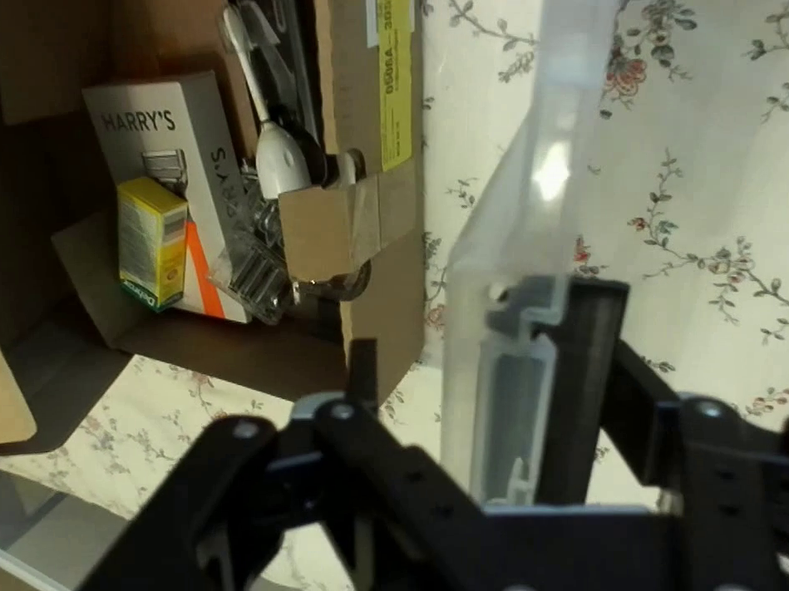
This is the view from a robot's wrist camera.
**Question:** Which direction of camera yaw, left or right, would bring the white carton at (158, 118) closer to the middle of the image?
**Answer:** left

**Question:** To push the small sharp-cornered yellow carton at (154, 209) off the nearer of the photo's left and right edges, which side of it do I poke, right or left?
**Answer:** right

